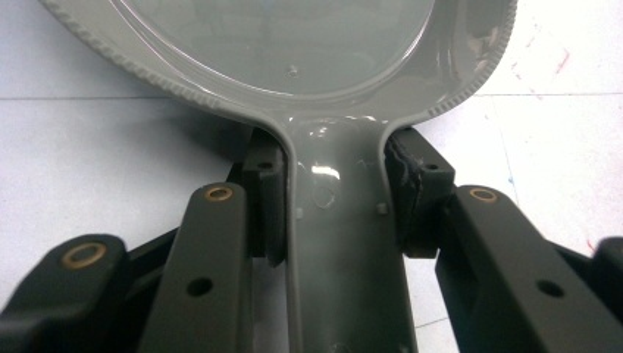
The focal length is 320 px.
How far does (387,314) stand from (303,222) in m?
0.032

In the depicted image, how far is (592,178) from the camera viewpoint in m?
0.164

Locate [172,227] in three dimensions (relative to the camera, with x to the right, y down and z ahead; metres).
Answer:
(-0.044, 0.016, 0.100)

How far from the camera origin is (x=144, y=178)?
0.101 metres

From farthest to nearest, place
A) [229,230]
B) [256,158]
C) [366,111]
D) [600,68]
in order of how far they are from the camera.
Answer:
[600,68], [366,111], [256,158], [229,230]

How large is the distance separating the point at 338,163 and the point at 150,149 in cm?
6.1

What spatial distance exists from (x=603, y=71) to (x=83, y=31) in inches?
9.87

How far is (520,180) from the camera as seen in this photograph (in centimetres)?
14.9

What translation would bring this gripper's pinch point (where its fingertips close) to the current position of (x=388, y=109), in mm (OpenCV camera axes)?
(22, -18, 2)

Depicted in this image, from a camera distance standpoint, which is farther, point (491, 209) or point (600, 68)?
point (600, 68)

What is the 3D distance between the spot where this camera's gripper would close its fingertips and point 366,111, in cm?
2.3

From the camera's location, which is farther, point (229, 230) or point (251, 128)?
point (251, 128)

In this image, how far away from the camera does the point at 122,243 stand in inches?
2.43

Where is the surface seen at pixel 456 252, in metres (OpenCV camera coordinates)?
(0.035, 0.018, 0.076)

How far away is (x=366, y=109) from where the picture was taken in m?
0.110

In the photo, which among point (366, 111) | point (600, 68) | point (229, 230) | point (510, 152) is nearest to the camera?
point (229, 230)

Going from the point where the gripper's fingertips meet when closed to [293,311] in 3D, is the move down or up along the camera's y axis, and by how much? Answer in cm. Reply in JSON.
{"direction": "down", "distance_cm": 3.9}

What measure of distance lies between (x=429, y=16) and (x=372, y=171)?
0.091 m

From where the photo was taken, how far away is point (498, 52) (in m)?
0.122

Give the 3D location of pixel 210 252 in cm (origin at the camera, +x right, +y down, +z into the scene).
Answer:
(-1.9, 1.4, 6.0)

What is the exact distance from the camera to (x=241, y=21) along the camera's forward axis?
0.381 ft

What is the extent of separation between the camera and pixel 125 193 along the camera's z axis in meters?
0.098

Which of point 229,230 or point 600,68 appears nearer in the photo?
point 229,230

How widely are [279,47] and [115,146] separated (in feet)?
0.219

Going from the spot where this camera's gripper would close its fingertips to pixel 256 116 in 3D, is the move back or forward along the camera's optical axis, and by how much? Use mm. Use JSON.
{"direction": "back", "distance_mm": 17}

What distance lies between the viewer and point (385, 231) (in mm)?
90
